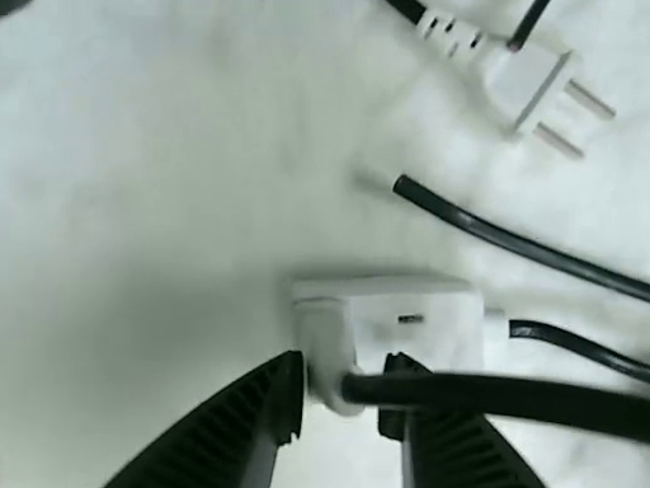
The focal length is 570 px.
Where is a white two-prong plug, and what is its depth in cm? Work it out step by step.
Position in the image: (523, 80)
Edge pixels: (498, 118), (526, 43)
Apparent span = sqrt((526 - 498)^2 + (118 - 43)^2) = 80 px
True span ≈ 2.0 cm
Distance from the camera = focal length * true span / apparent span = 570 * 2.0 / 80 = 14.2 cm
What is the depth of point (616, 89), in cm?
14.8
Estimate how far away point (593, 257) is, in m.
0.153
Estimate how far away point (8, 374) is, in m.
0.151
